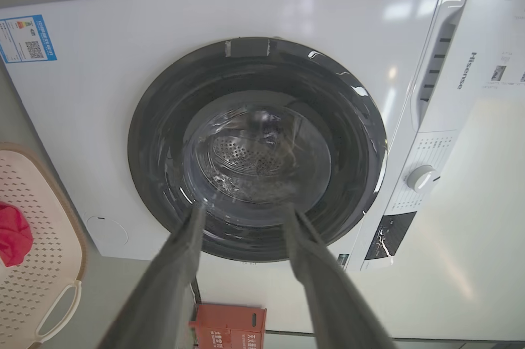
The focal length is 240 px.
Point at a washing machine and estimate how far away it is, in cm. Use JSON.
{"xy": [239, 107], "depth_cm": 42.2}
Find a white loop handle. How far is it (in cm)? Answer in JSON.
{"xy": [40, 337], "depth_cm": 36.2}
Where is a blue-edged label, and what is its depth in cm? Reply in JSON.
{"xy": [20, 33], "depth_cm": 37.4}
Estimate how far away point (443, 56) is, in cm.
34.2
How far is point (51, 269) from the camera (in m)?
0.445
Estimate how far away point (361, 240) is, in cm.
56.9
